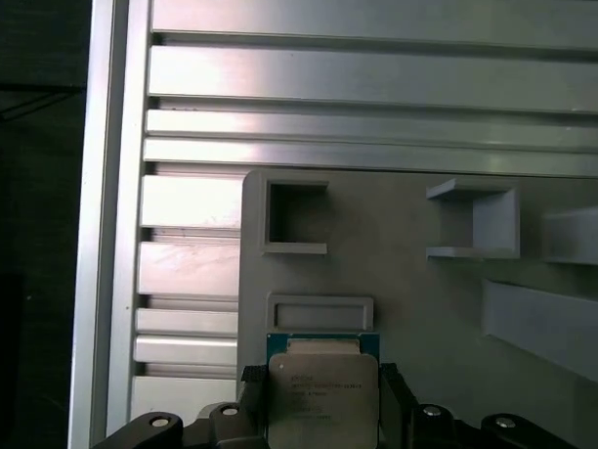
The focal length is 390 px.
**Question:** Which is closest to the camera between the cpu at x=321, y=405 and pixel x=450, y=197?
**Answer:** Should be the cpu at x=321, y=405.

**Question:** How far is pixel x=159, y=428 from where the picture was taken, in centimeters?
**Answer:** I'd estimate 9.9 cm.

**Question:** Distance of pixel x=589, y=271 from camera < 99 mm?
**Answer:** no

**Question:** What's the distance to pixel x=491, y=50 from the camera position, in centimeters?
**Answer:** The depth is 23.8 cm.

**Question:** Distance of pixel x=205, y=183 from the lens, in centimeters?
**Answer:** Its depth is about 23.3 cm.

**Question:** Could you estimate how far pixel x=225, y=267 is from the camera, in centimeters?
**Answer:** 23.1 cm.

